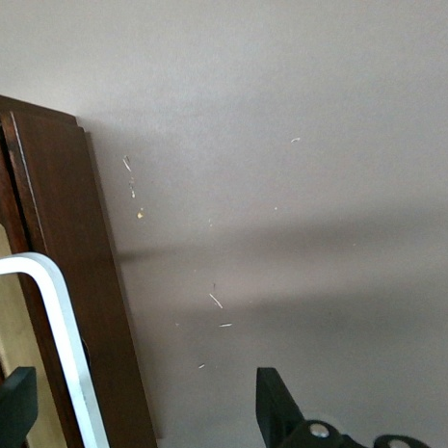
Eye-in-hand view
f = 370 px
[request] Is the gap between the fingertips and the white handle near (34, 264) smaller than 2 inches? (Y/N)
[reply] N
